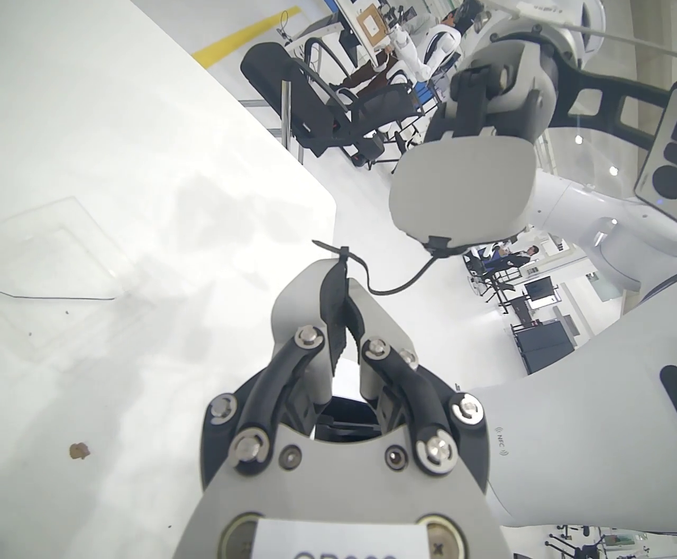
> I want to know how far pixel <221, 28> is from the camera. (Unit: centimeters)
About 178 cm.
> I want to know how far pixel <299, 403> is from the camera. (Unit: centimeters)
About 8 cm.
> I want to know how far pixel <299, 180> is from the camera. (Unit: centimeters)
About 56 cm.
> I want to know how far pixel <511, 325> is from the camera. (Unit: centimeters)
About 533 cm.
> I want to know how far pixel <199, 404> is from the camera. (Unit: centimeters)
About 25 cm.
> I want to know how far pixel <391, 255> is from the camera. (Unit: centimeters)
About 284 cm.
